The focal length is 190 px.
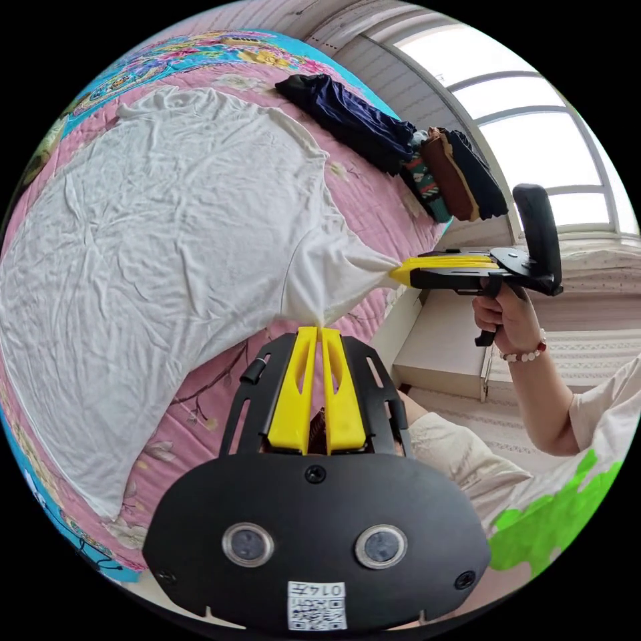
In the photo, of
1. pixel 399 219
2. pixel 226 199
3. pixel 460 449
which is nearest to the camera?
pixel 226 199

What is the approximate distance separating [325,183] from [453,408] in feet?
3.784

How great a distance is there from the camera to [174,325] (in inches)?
5.57

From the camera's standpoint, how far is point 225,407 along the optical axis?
6.59 inches

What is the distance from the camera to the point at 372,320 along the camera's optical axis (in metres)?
0.301

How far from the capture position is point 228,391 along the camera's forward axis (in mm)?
170

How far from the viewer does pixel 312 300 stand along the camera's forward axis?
0.166 metres

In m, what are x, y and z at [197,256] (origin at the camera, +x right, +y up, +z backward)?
(-0.125, 0.071, -0.155)

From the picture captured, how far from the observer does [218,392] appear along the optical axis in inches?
6.47

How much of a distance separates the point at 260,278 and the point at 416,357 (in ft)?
3.478

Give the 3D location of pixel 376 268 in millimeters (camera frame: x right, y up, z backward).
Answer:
(52, 58, -177)

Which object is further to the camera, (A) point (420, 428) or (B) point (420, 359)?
(B) point (420, 359)

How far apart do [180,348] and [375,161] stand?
48.0 centimetres

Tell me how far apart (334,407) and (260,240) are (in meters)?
0.191

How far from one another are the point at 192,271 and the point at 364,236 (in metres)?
0.254

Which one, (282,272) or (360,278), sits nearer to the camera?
(360,278)

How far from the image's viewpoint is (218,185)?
163 mm

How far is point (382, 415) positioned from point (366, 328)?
234mm

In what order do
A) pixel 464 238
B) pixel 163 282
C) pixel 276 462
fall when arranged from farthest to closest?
pixel 464 238 > pixel 163 282 > pixel 276 462

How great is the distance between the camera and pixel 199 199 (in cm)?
15.2

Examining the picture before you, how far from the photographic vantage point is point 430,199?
403 mm

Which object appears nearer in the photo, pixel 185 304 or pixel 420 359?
pixel 185 304

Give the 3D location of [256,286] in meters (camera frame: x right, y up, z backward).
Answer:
(-0.071, 0.044, -0.189)
